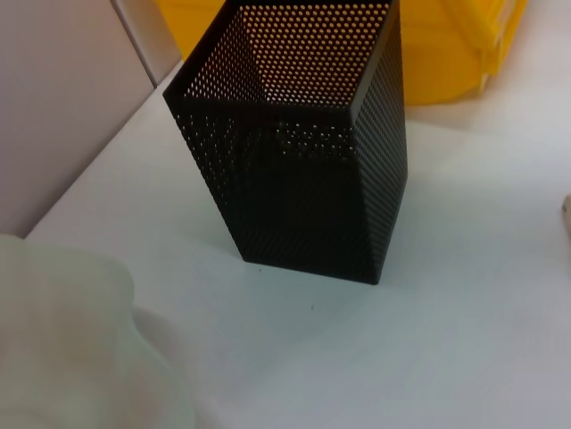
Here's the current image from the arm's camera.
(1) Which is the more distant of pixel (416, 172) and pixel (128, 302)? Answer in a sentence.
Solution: Between pixel (416, 172) and pixel (128, 302), the object deeper in the scene is pixel (416, 172).
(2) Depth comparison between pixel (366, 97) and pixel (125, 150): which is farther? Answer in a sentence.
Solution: Measured from the camera, the farther of pixel (366, 97) and pixel (125, 150) is pixel (125, 150).
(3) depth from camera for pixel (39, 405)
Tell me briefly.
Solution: The image puts pixel (39, 405) at a depth of 25.3 cm.
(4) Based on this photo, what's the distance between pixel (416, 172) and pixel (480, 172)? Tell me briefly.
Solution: The distance from pixel (416, 172) to pixel (480, 172) is 3.2 cm.
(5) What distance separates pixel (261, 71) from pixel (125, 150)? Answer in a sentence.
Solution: The actual distance between pixel (261, 71) and pixel (125, 150) is close to 13.2 cm.
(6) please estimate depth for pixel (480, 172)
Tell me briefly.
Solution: By my estimate, pixel (480, 172) is 28.0 cm from the camera.
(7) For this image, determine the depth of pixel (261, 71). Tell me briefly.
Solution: The image puts pixel (261, 71) at a depth of 26.1 cm.
